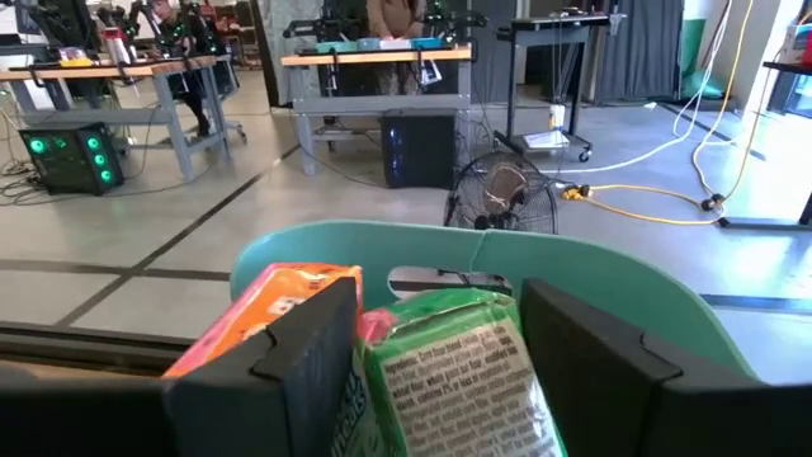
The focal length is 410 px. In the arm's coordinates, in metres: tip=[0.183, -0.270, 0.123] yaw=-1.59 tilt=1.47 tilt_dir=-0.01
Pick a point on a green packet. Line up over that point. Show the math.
Green packet: pixel (463, 368)
Spot straight below the gripper: (443, 297)
Offset right in the picture ≈ 0.002 m
Offset up in the picture ≈ -0.018 m
Picture right, in the arm's axes = (cos(yaw), sin(yaw)) = (cos(-1.59), sin(-1.59)) = (-0.019, -1.000)
Picture up, in the arm's axes = (-sin(yaw), cos(yaw)) = (1.000, -0.019)
Move = offset right · picture right + offset up · picture up = 0.002 · (-0.019, -1.000) + (-0.018) · (1.000, -0.019) = (-0.018, -0.002) m
New position = tip + move = (0.183, -0.270) + (-0.018, -0.002) = (0.165, -0.272) m
Distance to move = √((-0.018)² + (-0.002)²) = 0.018 m
Already lined up (within 0.02 m)? 0.018 < 0.02, so yes
